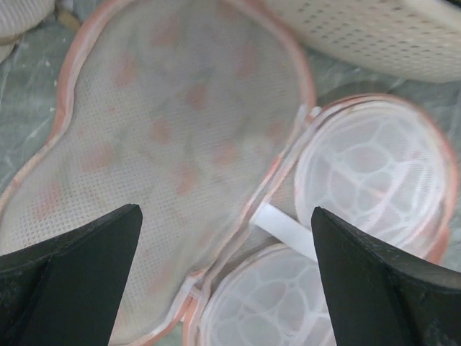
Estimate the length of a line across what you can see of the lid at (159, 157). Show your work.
True size ≈ 18.0 cm
Endpoints: (58, 90), (242, 212)
Size in the image = √((242 - 58)² + (212 - 90)²) = 221 px
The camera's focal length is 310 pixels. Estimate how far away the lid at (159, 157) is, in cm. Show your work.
Depth = focal length × true size / size in the image = 310 × 18.0 / 221 = 25.2 cm
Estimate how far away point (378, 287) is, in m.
0.079
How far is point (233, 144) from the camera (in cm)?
28.1
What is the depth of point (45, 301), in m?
0.076
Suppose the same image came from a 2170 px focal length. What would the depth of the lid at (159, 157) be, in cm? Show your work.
Depth = focal length × true size / size in the image = 2170 × 18.0 / 221 = 176.7 cm
